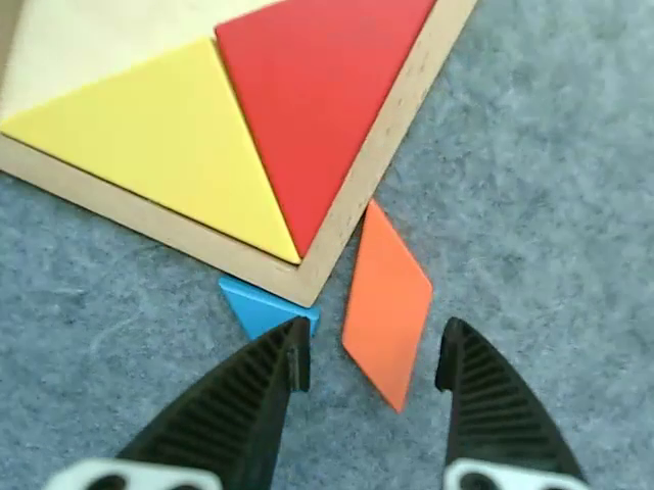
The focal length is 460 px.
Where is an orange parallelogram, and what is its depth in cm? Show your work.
Location: (386, 305)
Edges: (348, 297), (427, 313)
Apparent span = sqrt((427 - 348)^2 + (313 - 297)^2) = 81 px
Actual span: about 2.6 cm
Depth = focal length * actual span / apparent span = 460 * 2.6 / 81 = 14.8 cm
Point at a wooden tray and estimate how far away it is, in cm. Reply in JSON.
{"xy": [386, 132], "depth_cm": 12.9}
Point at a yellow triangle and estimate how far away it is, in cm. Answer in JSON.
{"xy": [162, 133], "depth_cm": 13.0}
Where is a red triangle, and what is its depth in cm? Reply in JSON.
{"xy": [316, 92], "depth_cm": 12.6}
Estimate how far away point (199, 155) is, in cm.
13.2
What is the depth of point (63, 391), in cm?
16.7
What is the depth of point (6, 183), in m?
0.145
